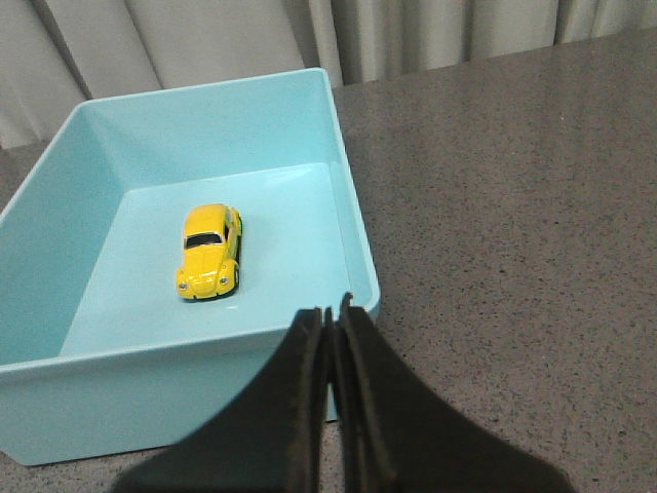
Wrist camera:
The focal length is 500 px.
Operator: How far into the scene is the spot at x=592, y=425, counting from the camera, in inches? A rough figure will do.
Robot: 11 in
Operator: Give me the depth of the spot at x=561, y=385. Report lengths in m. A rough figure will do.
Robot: 0.31 m
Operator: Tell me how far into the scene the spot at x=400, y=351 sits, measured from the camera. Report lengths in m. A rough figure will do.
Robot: 0.34 m
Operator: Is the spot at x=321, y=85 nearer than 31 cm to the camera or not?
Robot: nope
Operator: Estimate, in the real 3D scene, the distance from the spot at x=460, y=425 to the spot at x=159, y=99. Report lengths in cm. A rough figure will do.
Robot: 47 cm
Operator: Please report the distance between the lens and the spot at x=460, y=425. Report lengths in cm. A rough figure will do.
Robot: 7 cm
